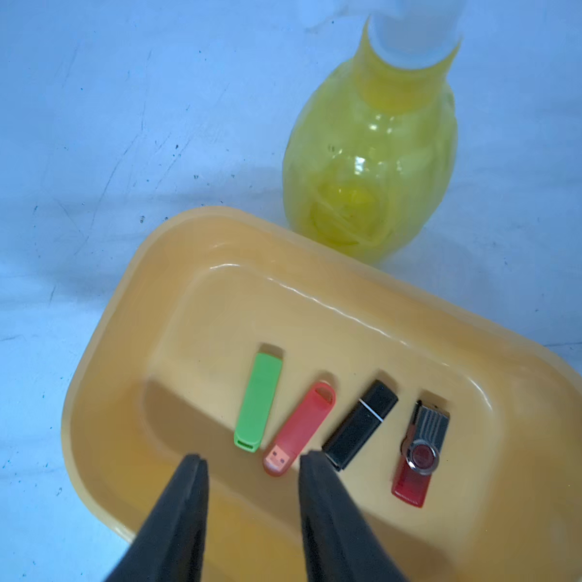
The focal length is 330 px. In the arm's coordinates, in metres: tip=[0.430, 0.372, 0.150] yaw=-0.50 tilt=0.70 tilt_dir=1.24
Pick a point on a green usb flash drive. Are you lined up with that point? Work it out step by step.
Green usb flash drive: pixel (266, 366)
Where the gripper would land if lowered straight down: (277, 412)
Offset right in the image ≈ -0.007 m
Offset up in the image ≈ 0.028 m
Image right, in the arm's axes = (cos(yaw), sin(yaw)) = (cos(-0.50), sin(-0.50)) = (0.878, -0.479)
Image up, in the arm's axes = (-sin(yaw), cos(yaw)) = (0.479, 0.878)
Move = offset right × image right + offset up × image up = -0.007 × (0.878, -0.479) + 0.028 × (0.479, 0.878) = (0.007, 0.028) m
Target = tip + move = (0.430, 0.372) + (0.007, 0.028) = (0.437, 0.400) m
Length of the move = √(0.007² + 0.028²) = 0.029 m
Lined up (within 0.02 m)? 0.029 ≥ 0.02, so no
